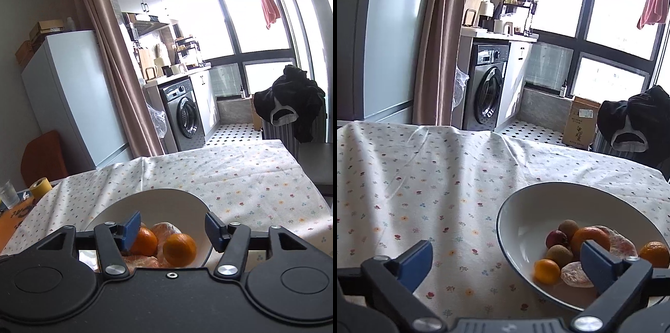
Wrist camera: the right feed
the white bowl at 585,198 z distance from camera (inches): 14.2
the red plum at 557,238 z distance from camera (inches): 11.4
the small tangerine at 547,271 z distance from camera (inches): 9.7
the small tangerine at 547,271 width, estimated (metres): 0.026
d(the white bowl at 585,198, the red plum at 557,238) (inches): 3.7
